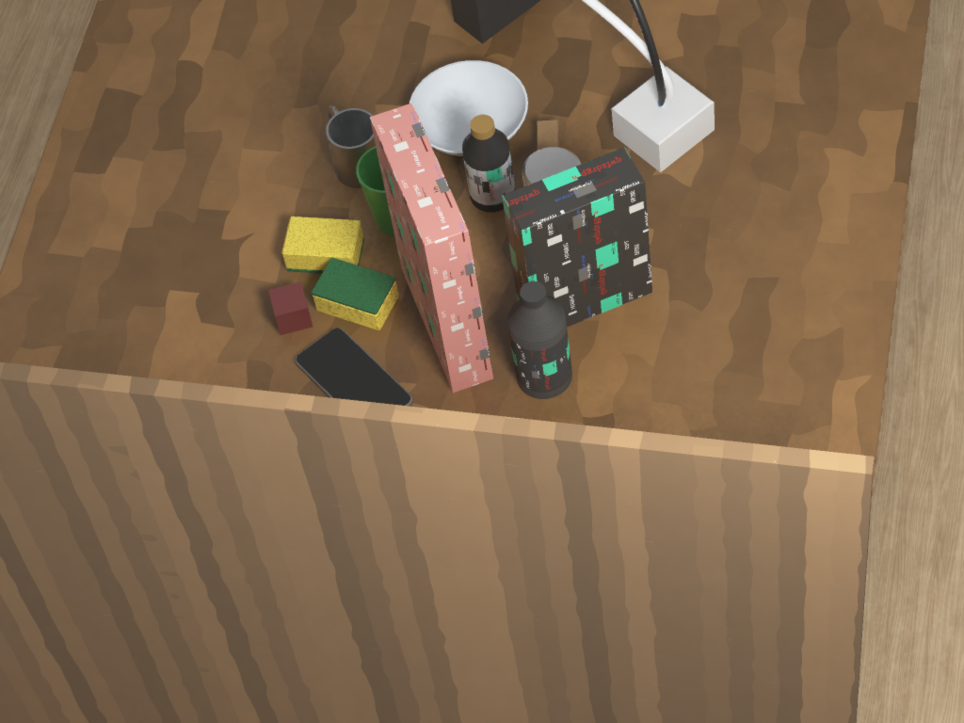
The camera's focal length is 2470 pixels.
The phone @ [349, 371] lies at roughly 304 cm from the camera.
The Euclidean distance from pixel [545, 592] to the box @ [433, 247] measures 41 cm.
The bowl @ [466, 99] sits deeper in the scene than the box @ [433, 247], by 49 cm.
Along the camera's viewing axis, the bottle @ [539, 343] is 290 cm out.
